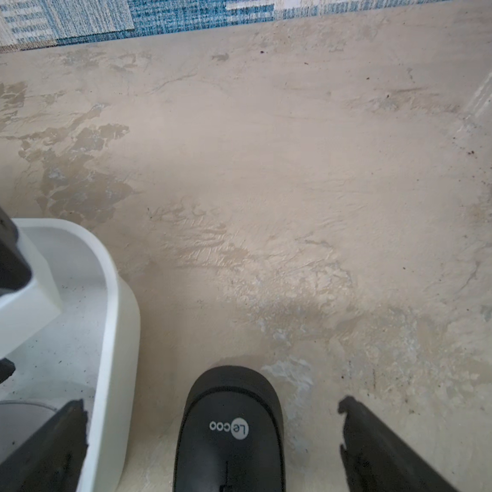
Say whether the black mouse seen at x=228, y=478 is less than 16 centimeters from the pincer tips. Yes.
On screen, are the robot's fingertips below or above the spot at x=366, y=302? Below.
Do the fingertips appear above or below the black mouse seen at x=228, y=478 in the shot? Above.
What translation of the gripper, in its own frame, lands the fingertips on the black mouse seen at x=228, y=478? 0.7 centimeters to the right / 6.9 centimeters down / 2.0 centimeters forward.
